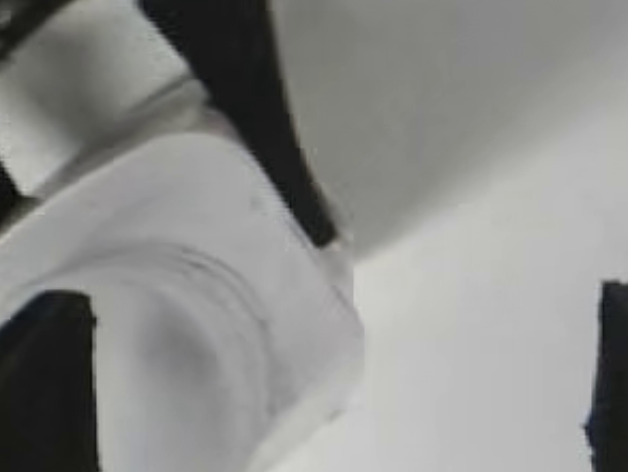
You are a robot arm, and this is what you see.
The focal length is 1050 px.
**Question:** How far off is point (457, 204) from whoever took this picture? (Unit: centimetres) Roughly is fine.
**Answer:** 27 cm

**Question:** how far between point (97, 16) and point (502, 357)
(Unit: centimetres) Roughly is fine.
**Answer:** 13 cm

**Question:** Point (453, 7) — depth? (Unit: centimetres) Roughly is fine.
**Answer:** 25 cm

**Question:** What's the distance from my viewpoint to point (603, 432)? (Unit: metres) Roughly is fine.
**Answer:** 0.12 m

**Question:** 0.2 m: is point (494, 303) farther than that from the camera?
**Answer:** yes

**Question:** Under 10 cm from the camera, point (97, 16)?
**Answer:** no

